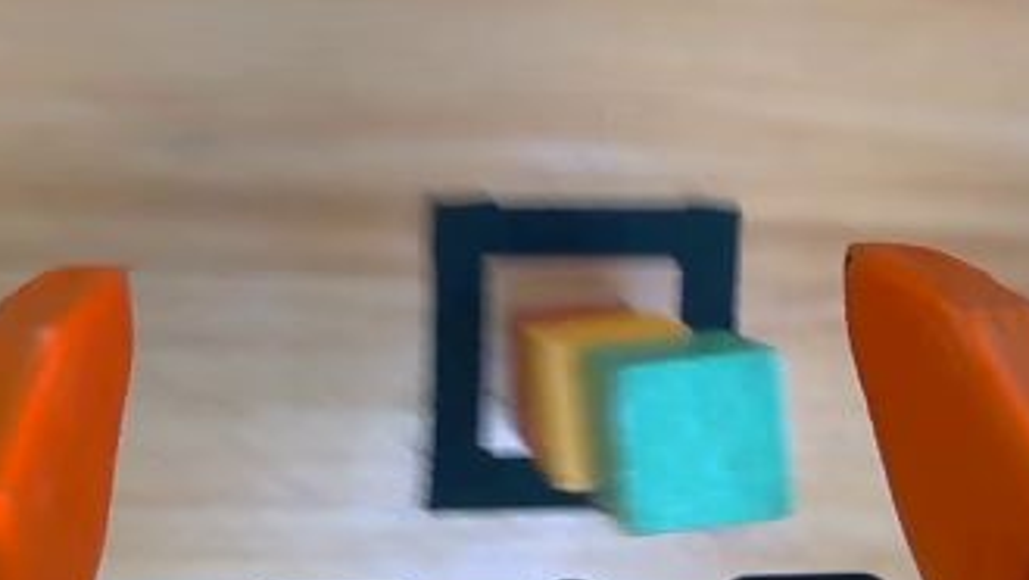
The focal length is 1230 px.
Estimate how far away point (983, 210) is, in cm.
37.8
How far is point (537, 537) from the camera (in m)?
0.383
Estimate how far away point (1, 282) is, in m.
0.375
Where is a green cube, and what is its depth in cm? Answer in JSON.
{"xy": [690, 410], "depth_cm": 30.0}
